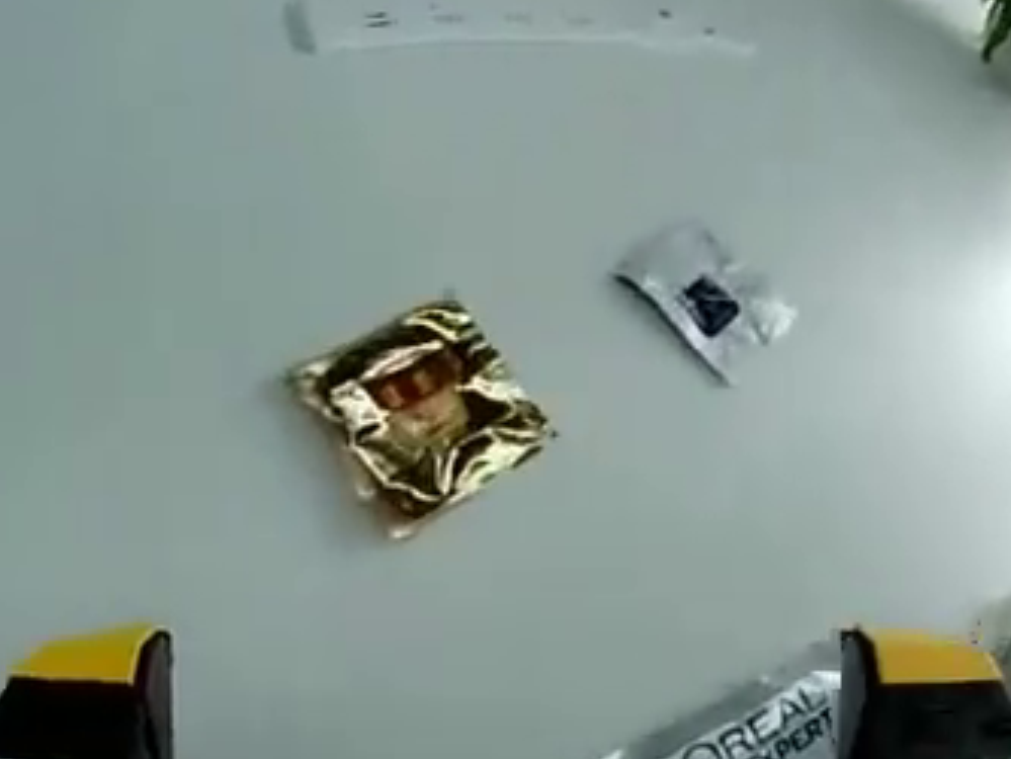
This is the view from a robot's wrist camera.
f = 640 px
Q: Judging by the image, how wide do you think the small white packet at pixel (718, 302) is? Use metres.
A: I'd say 0.063 m.
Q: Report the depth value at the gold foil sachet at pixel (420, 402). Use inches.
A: Its depth is about 7.8 in.
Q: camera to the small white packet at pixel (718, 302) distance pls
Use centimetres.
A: The depth is 24.7 cm.
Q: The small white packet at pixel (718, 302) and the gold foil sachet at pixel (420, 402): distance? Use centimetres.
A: That's roughly 12.7 cm.
